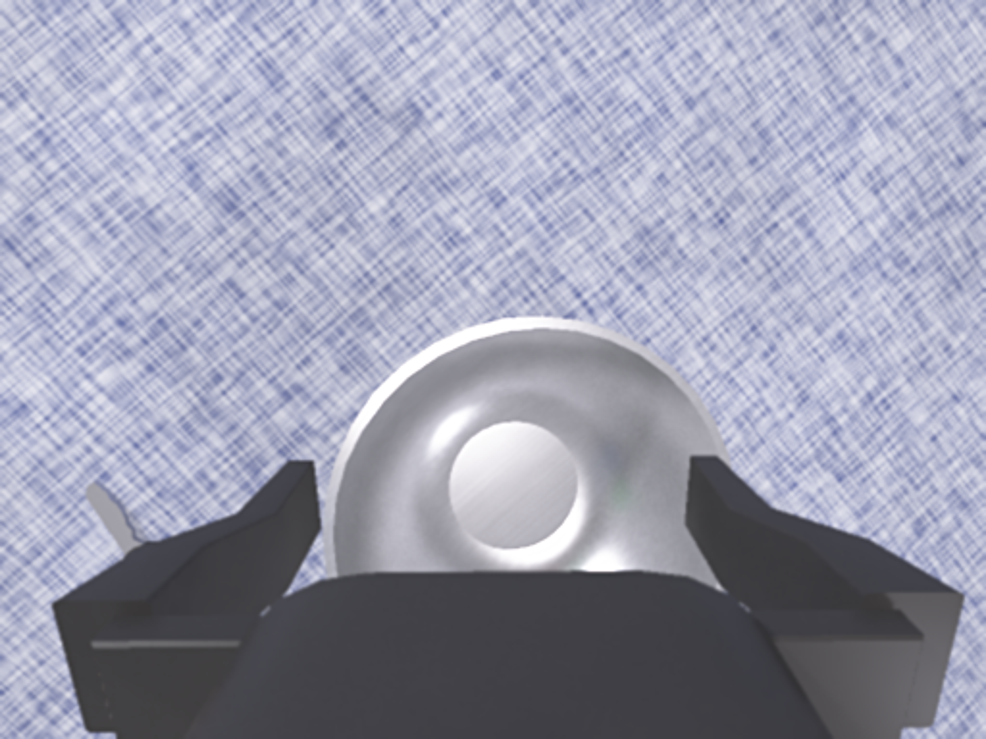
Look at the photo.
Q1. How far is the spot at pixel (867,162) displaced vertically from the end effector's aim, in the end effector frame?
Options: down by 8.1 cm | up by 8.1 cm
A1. up by 8.1 cm

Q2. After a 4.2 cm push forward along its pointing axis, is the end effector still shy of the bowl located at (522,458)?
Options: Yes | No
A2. Yes

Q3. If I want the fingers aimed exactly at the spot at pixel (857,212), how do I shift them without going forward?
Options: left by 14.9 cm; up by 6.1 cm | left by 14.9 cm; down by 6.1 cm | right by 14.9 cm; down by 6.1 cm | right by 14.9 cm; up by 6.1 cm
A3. right by 14.9 cm; up by 6.1 cm

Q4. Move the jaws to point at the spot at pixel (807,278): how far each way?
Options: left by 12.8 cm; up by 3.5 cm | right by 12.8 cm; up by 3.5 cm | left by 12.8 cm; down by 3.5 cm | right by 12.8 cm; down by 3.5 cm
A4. right by 12.8 cm; up by 3.5 cm

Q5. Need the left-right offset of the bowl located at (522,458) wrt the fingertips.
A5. Right by 0.9 cm

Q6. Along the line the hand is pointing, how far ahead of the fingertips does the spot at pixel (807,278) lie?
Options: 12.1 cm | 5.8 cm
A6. 12.1 cm

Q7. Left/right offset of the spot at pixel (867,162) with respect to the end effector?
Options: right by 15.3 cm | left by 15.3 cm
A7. right by 15.3 cm

